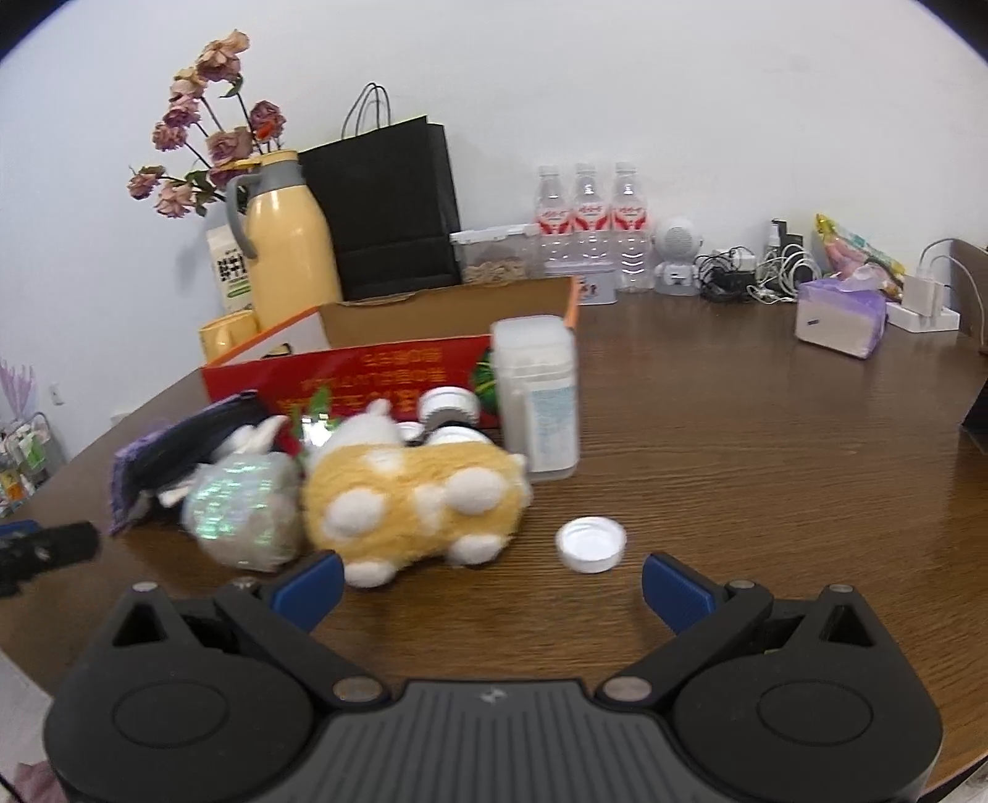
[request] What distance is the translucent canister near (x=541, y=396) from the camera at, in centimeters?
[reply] 23.8 centimeters
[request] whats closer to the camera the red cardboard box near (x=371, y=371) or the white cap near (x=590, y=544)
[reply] The white cap
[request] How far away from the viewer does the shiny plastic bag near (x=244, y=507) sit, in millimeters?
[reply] 192 millimeters
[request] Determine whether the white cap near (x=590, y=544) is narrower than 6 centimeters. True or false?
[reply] True
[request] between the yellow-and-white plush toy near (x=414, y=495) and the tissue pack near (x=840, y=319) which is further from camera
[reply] The tissue pack
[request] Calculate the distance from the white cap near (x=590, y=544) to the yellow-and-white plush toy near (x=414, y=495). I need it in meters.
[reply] 0.081 meters
